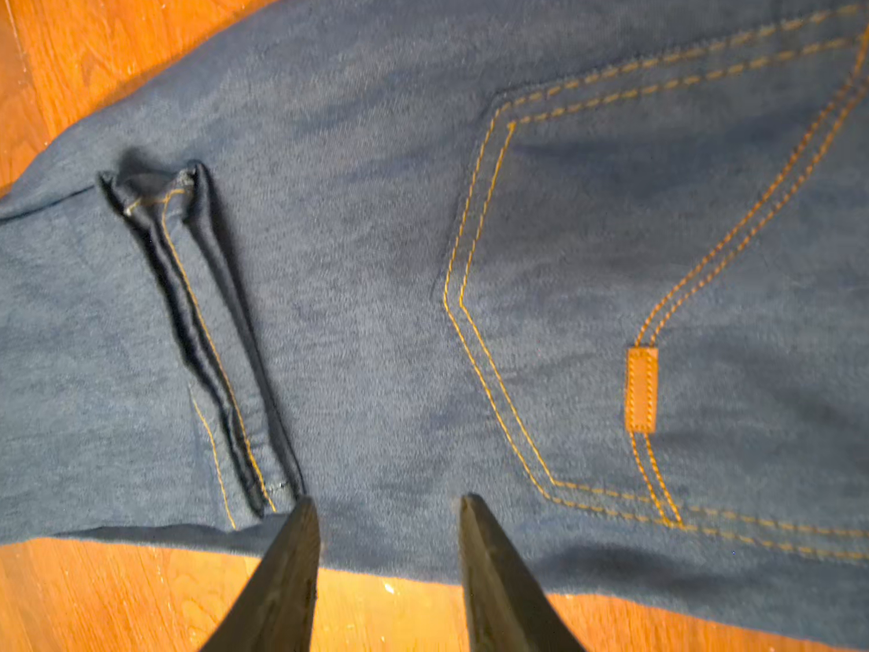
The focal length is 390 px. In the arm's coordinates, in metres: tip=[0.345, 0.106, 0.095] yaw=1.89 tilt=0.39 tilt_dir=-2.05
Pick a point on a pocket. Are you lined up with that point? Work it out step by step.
Pocket: pixel (607, 259)
Spot straight below the gripper: (433, 391)
Gap right in the picture: about 0.059 m
Gap up in the picture: about 0.054 m
Picture right, in the arm's axes = (cos(yaw), sin(yaw)) = (cos(1.89), sin(1.89)) = (-0.314, 0.949)
Picture up, in the arm's axes = (-sin(yaw), cos(yaw)) = (-0.949, -0.314)
Move = gap right * picture right + gap up * picture up = 0.059 * (-0.314, 0.949) + 0.054 * (-0.949, -0.314) = (-0.070, 0.039) m
New position = tip + move = (0.345, 0.106) + (-0.070, 0.039) = (0.275, 0.145) m
Distance to move = sqrt((-0.070)^2 + 0.039^2) = 0.080 m
Lined up (within 0.02 m)? 0.080 >= 0.02, so no
